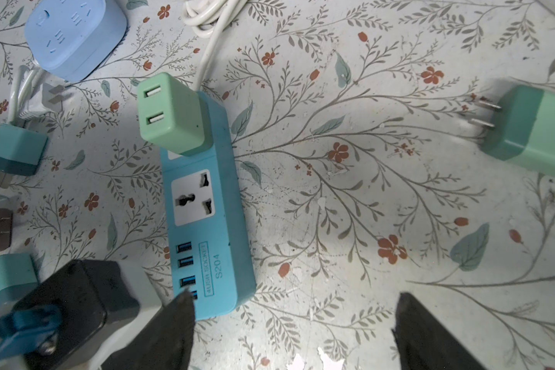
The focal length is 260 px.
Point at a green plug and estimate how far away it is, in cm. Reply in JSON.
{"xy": [543, 134], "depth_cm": 15.1}
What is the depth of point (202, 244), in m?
0.186
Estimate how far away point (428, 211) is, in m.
0.181
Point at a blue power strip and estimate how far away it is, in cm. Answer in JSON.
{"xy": [207, 229], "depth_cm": 18.8}
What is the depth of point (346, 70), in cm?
21.8
